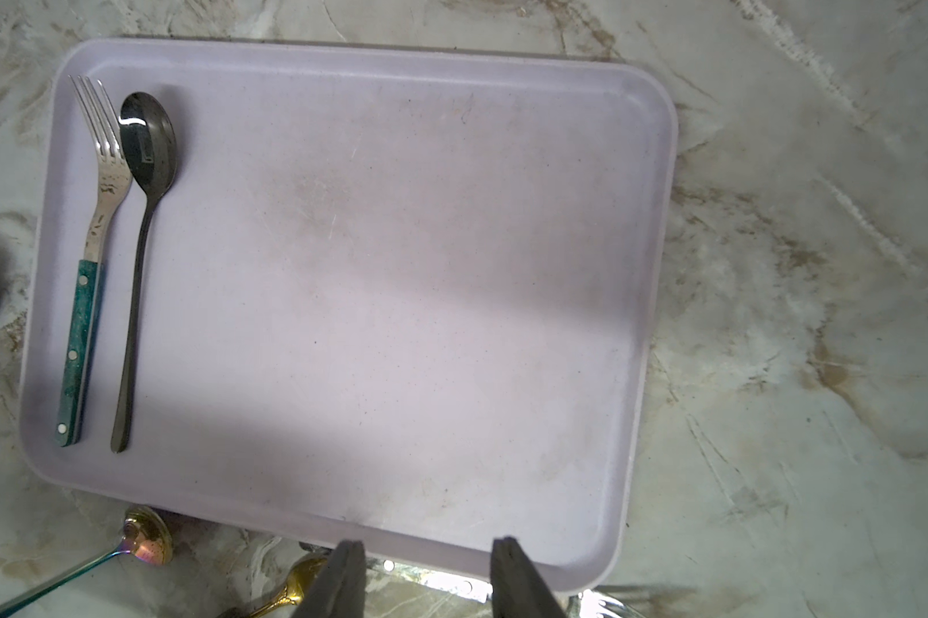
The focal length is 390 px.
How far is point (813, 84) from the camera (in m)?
0.205
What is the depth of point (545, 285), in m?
0.221
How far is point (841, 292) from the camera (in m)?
0.204
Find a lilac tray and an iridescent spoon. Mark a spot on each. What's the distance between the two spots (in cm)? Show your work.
Lilac tray: pixel (409, 228), depth ~ 23.0 cm
Iridescent spoon: pixel (145, 540), depth ~ 24.1 cm
Offset in the image plane ~ 24.4 cm
Depth offset = 24.1 - 23.0 = 1.1 cm
Straight-line distance = sqrt(offset in the image plane**2 + depth offset**2) = sqrt(24.4**2 + 1.1**2) = 24.4 cm
